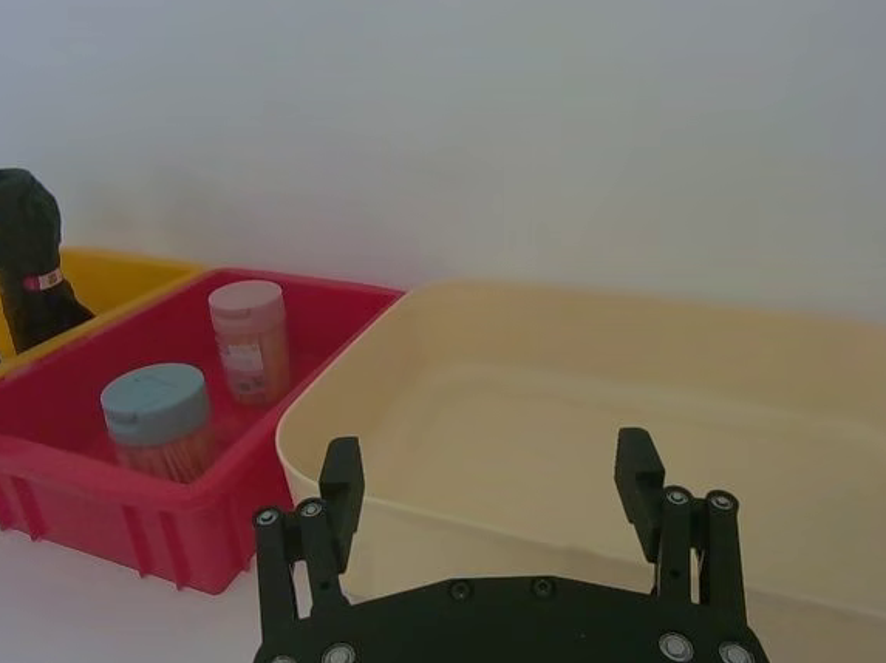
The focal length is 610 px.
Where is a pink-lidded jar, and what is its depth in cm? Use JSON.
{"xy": [248, 308], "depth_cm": 40.2}
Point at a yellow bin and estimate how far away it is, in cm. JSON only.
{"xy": [113, 282], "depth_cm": 53.1}
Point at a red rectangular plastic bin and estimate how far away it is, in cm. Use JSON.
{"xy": [51, 478], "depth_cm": 27.3}
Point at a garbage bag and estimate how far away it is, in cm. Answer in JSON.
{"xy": [14, 212], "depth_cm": 39.5}
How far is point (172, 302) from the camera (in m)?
0.452
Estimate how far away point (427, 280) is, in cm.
49.0
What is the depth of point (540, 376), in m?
0.466
